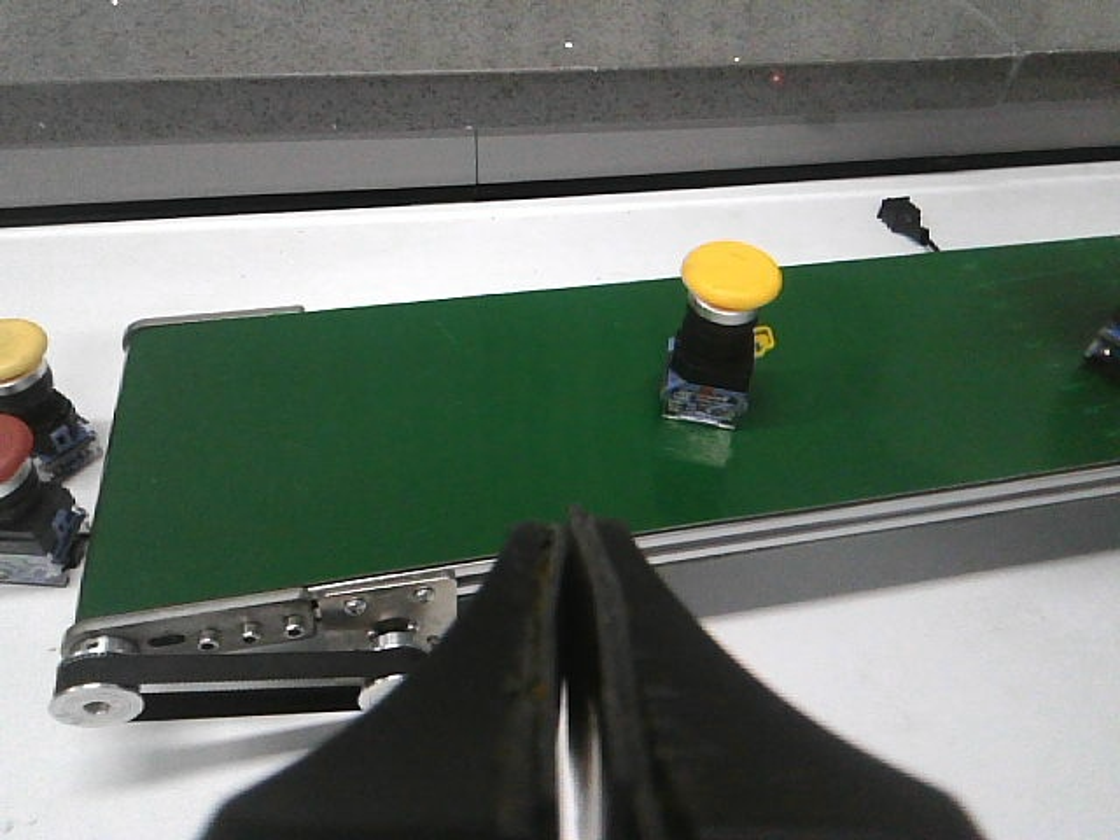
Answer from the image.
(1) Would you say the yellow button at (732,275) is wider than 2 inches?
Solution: nope
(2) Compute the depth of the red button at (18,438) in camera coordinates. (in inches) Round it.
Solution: 13
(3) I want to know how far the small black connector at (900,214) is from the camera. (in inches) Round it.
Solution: 24
